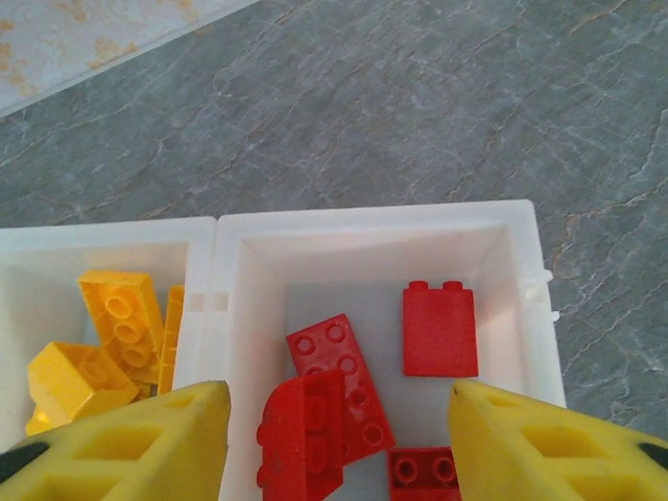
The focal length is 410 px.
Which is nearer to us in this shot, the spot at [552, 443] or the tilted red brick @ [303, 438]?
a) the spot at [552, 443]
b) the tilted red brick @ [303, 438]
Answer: a
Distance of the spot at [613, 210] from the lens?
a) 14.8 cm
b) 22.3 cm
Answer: b
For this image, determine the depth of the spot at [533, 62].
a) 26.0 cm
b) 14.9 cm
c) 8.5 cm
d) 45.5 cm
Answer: a
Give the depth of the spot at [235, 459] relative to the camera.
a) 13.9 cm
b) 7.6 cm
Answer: a
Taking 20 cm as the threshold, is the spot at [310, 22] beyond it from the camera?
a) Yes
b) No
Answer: a
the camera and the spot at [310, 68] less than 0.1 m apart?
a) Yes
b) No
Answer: b
